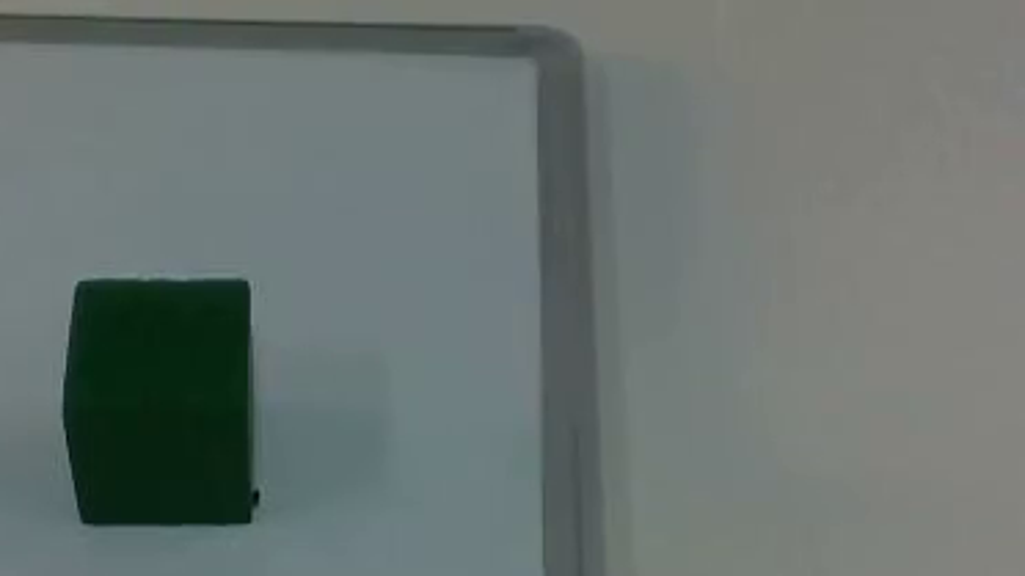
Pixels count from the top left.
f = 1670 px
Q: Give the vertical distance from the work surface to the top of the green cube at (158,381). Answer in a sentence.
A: Measured up from the work surface, the highest point of the green cube at (158,381) is at 2.3 inches.
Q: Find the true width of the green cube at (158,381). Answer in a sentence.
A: The physical width of the green cube at (158,381) comes out to 1.9 inches.
